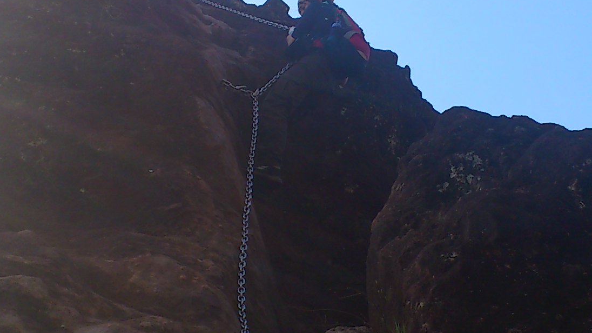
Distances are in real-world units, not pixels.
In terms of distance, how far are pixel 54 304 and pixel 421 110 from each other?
5.51 m

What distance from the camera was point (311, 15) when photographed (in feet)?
25.5

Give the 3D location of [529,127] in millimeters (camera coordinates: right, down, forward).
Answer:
(1855, -306, 5480)

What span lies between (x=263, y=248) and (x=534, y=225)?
2.64m

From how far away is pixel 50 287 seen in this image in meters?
4.25

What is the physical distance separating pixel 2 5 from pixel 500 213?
4.71m

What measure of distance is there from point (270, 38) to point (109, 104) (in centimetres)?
349

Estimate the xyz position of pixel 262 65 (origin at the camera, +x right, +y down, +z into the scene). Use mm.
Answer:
(-399, -1209, 8338)

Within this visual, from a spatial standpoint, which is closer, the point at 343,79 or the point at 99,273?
the point at 99,273

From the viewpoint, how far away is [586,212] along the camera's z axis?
4.61 meters

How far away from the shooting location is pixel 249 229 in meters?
6.08

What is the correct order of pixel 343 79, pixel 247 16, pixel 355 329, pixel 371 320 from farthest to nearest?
1. pixel 247 16
2. pixel 343 79
3. pixel 371 320
4. pixel 355 329

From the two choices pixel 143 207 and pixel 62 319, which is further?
pixel 143 207

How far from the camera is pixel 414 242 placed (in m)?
4.84

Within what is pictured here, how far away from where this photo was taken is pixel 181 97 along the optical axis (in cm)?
633

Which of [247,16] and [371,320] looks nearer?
[371,320]

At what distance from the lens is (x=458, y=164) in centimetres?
532

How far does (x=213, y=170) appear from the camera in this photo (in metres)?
6.04

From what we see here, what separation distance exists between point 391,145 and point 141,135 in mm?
3143

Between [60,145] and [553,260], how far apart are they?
12.3 feet

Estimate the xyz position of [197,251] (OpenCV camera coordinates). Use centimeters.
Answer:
(-72, 62, 525)

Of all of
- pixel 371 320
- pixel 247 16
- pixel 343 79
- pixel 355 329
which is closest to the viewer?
pixel 355 329

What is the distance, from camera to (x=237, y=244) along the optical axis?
5663 millimetres
